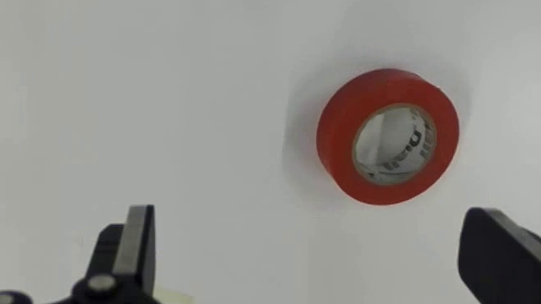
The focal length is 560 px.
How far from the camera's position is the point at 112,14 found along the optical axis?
0.241m

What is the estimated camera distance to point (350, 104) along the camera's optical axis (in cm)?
26.9

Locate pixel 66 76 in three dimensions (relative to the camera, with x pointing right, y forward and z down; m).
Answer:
(-0.093, 0.246, -0.034)

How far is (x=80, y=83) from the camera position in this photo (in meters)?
0.249

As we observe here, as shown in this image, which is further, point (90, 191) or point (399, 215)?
point (399, 215)

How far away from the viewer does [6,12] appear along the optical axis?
9.05 inches

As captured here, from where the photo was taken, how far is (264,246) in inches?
12.07

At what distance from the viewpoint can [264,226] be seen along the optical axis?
302 millimetres

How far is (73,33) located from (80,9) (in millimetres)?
11

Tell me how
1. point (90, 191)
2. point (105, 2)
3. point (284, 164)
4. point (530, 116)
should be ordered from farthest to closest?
point (530, 116), point (284, 164), point (90, 191), point (105, 2)

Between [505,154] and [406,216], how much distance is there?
6.1cm

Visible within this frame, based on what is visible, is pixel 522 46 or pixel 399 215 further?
pixel 399 215

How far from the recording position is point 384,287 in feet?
1.106

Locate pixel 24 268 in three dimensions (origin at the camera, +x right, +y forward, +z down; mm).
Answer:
(-127, 277, 60)

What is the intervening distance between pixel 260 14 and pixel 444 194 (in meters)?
0.145

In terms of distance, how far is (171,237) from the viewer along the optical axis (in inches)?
11.46

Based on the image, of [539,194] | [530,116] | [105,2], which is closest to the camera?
[105,2]

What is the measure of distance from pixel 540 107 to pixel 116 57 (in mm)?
219

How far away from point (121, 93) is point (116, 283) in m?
0.161

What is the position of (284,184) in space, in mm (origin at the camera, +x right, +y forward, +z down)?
(6, 295, 17)

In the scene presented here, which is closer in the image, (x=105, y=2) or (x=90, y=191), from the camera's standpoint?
(x=105, y=2)

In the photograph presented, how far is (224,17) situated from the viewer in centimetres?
25.5

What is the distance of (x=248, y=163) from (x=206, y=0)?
0.083m
